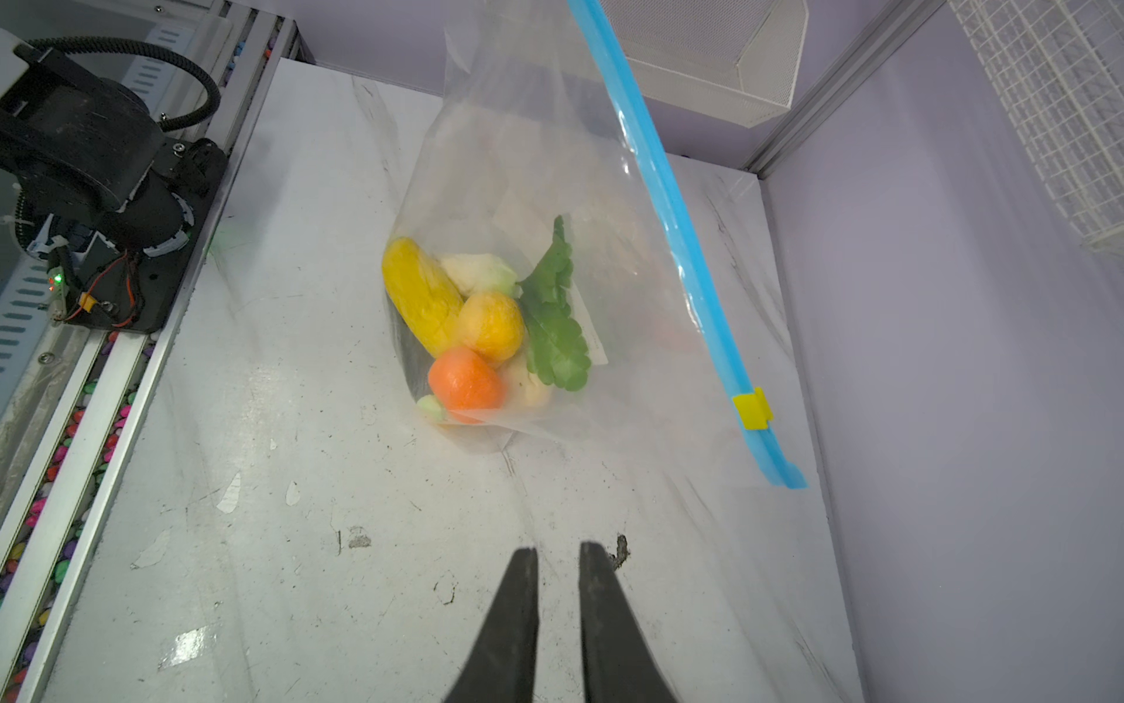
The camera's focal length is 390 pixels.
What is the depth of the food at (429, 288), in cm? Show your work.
Physical span ~ 5.0 cm
Edge pixels: (398, 311), (447, 275)
Span in pixels = sqrt((447 - 398)**2 + (311 - 275)**2) = 61 px
Distance = focal length * physical span / span in pixels = 390 * 5.0 / 61 = 32.0 cm
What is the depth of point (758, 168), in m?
0.671
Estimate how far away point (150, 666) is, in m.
0.287
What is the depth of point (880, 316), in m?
0.473
